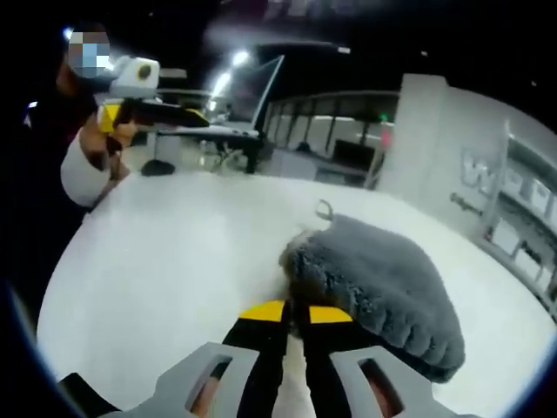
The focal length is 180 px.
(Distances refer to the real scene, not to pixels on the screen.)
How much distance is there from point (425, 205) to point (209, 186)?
254.0cm

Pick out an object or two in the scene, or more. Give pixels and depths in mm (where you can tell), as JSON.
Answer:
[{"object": "folded grey towel", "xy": [379, 282]}, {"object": "white table", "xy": [174, 261], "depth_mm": 158}]

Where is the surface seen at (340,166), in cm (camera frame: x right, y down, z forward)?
(64.2, -63.7, 222.6)

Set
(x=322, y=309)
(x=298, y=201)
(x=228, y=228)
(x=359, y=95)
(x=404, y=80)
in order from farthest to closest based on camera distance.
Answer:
(x=359, y=95)
(x=404, y=80)
(x=298, y=201)
(x=228, y=228)
(x=322, y=309)

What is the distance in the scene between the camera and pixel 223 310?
0.419 ft

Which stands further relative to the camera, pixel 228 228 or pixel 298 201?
pixel 298 201

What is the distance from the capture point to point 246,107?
1.604 feet

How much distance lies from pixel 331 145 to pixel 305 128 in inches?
42.31

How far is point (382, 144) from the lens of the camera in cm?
229.3

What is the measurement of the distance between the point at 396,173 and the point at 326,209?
2.314 metres

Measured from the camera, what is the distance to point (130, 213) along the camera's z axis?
0.201m

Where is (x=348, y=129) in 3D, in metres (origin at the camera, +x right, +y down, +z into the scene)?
(1.250, -1.877, 3.503)

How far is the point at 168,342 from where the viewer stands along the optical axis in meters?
0.083

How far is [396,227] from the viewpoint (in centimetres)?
43.8

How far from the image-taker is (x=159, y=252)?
0.527 feet

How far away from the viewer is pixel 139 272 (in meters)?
0.126

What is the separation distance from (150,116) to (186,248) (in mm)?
208
